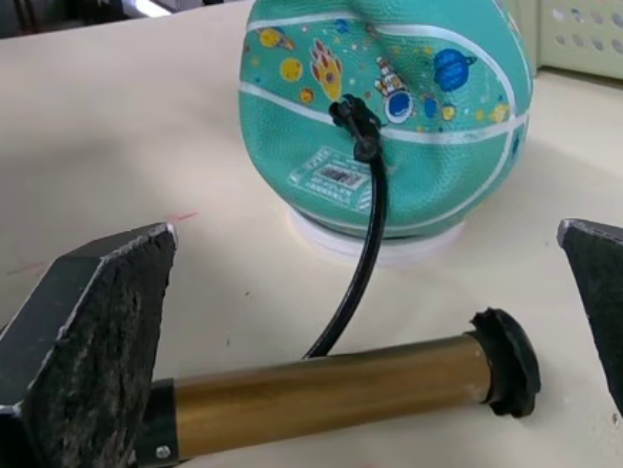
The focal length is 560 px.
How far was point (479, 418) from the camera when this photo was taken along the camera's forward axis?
0.241 m

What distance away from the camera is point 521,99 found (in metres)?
0.274

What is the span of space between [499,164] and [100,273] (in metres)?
0.239

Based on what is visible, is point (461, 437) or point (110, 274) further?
point (461, 437)

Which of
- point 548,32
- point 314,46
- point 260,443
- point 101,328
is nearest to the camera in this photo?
point 101,328

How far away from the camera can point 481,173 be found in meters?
0.271

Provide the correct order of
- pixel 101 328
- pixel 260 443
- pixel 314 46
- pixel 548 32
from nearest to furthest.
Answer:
pixel 101 328 → pixel 260 443 → pixel 314 46 → pixel 548 32

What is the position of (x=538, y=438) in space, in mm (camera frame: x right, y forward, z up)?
(93, 231, -84)

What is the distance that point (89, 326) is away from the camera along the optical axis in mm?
68

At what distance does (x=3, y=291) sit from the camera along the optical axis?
312mm

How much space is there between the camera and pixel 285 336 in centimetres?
28.1

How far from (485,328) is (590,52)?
0.386 m

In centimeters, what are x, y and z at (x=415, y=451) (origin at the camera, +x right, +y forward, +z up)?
(4.2, 23.1, -8.8)

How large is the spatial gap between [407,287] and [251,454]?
0.403 feet

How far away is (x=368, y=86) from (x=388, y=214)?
0.252 feet

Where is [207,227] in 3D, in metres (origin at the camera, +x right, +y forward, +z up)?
(-0.066, 0.358, 0.004)

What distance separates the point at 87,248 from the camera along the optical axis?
0.080m

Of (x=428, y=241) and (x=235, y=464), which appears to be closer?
(x=235, y=464)

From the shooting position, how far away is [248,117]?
32.9cm

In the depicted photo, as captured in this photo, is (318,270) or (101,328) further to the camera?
(318,270)

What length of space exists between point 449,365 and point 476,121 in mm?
112

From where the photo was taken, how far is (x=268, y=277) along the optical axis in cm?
31.7

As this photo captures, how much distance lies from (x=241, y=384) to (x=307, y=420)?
0.029 m
